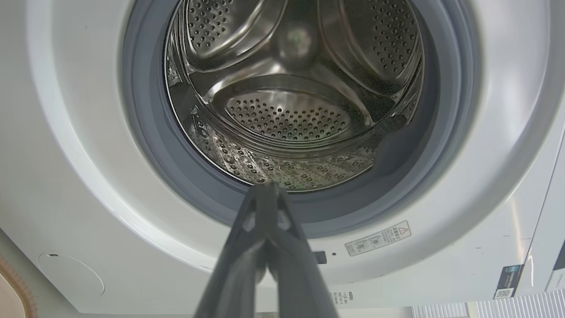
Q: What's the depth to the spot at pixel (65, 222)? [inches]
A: 15.5 in
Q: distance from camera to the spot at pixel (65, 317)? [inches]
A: 20.5 in
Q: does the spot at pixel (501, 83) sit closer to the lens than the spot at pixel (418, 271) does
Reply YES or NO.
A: YES
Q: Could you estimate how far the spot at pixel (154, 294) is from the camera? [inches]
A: 18.1 in
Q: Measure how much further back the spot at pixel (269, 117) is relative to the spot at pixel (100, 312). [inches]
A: 8.8 in
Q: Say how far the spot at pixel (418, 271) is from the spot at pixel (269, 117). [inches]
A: 18.7 in
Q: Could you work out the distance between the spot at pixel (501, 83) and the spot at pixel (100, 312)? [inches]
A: 26.0 in
